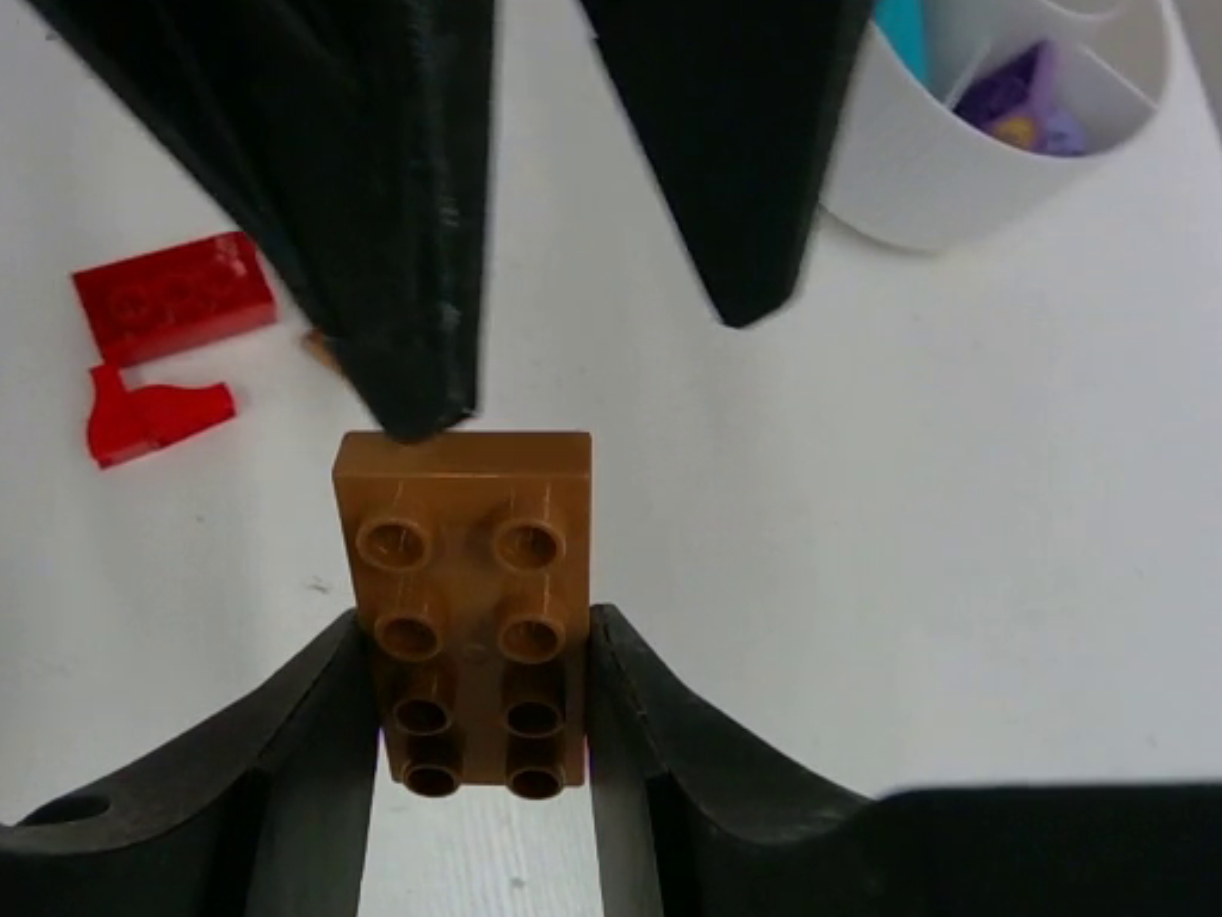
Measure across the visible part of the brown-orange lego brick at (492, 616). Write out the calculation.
Actual size ≈ 3.1 cm
Endpoints: (359, 616), (588, 616)
Size in the image = 588 − 359 = 229 px
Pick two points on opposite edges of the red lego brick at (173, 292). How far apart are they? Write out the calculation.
Actual size ≈ 3.5 cm
Endpoints: (162, 251), (190, 347)
Size in the image = √((190 − 162)² + (347 − 251)²) = 100 px
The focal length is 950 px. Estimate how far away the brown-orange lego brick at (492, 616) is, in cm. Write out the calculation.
Depth = focal length × actual size / size in the image = 950 × 3.1 / 229 = 12.9 cm
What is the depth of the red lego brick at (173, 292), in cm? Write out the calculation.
Depth = focal length × actual size / size in the image = 950 × 3.5 / 100 = 33.2 cm
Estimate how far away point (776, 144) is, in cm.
14.3
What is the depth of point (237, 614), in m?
0.33
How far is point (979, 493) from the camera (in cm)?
42.2
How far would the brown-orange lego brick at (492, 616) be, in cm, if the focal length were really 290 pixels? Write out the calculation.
Depth = focal length × actual size / size in the image = 290 × 3.1 / 229 = 3.9 cm
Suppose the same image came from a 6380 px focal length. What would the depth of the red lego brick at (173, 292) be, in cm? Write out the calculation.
Depth = focal length × actual size / size in the image = 6380 × 3.5 / 100 = 223.3 cm
